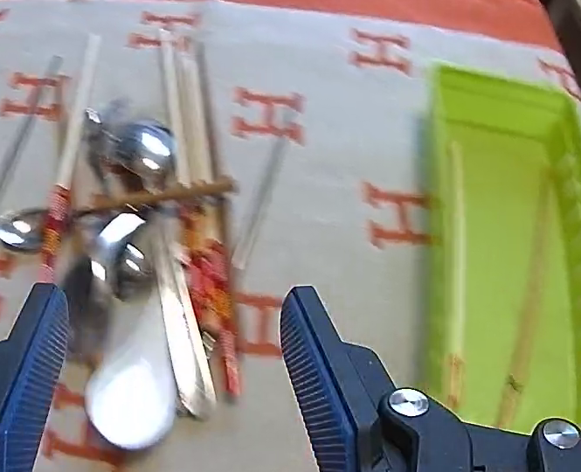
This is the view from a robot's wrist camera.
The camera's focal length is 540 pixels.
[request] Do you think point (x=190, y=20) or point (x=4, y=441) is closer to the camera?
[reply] Point (x=4, y=441) is closer to the camera.
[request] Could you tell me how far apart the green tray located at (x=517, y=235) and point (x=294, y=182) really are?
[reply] Somewhere around 16.2 centimeters.
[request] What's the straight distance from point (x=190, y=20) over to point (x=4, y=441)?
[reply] They're about 38.3 centimeters apart.
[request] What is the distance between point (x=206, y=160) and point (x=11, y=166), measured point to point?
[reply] Roughly 13.0 centimeters.
